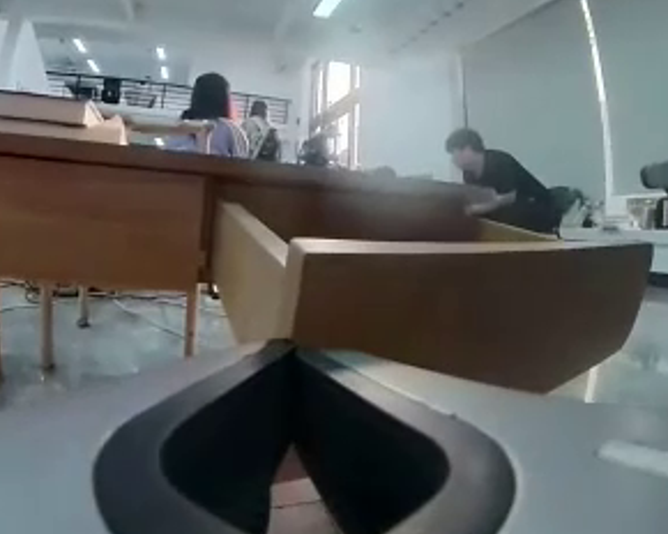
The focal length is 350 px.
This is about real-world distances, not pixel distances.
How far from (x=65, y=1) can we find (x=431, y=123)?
5.13 metres

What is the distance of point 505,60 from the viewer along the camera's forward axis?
3208 mm

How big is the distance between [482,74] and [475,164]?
2172mm

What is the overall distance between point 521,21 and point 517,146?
1.36m

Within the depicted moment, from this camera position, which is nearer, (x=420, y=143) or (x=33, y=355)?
(x=33, y=355)

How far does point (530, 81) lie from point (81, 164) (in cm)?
395.7

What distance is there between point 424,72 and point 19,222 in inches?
200.17

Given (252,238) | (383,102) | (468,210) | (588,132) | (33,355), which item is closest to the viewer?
(252,238)

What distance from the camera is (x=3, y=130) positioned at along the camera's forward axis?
0.30 m

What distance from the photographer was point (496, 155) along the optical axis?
215.0 cm

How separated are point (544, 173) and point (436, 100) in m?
1.85

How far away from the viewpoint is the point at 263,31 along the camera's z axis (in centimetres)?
385.5

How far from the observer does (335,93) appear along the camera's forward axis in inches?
198.32

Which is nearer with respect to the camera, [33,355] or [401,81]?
[33,355]

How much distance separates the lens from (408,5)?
335.1 cm

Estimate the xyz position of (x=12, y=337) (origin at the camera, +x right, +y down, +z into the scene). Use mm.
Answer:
(-894, 260, 776)

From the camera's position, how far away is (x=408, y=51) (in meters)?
4.34

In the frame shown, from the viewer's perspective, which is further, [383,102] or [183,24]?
[383,102]

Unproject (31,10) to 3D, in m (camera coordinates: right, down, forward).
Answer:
(-3.781, -2.998, 2.542)

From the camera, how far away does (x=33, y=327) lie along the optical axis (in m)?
0.86

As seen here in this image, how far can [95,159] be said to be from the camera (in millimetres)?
258

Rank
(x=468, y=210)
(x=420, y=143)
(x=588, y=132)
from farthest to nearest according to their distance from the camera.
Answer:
(x=420, y=143) > (x=588, y=132) > (x=468, y=210)

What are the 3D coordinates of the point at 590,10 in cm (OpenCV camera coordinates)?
(244.5, -211.5, 225.5)
